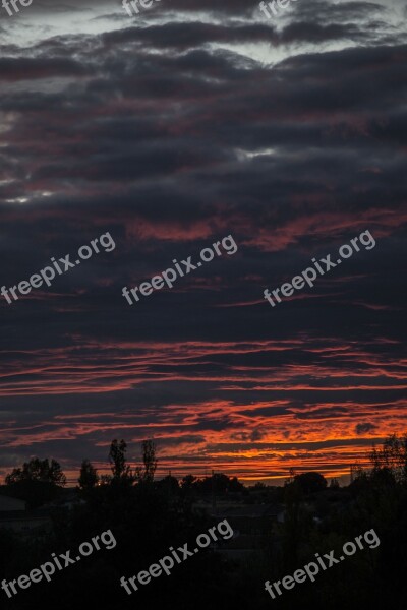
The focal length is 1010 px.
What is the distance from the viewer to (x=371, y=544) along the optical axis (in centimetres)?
4853

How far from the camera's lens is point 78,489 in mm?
53781

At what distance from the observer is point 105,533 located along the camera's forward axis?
150 feet

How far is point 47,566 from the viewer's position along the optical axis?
44344mm

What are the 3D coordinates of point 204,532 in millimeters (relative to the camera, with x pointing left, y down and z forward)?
(-24, 10633, 47219)

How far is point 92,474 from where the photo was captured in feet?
222

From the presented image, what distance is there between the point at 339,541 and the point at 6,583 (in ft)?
52.5

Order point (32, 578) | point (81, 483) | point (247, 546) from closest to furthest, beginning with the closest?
1. point (32, 578)
2. point (81, 483)
3. point (247, 546)

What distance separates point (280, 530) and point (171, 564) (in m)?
7.43

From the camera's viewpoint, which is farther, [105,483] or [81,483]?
[81,483]

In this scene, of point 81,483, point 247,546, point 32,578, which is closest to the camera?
point 32,578

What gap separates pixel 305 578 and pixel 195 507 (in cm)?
649

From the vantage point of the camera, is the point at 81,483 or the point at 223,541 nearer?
the point at 223,541

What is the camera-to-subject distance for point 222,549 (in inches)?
2879

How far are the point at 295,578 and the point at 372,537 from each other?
4609mm

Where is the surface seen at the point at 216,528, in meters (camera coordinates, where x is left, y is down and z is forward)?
(-0.61, 10.71, 48.41)

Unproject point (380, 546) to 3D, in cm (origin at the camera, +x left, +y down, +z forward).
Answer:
(-851, 1164, 4866)

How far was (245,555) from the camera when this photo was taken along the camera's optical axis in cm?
6250

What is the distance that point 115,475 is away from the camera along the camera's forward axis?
50.9 metres

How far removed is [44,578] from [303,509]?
1729 cm

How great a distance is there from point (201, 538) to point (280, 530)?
5.13 metres

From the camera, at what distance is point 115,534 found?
45281 mm

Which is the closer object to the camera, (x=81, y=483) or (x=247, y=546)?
(x=81, y=483)
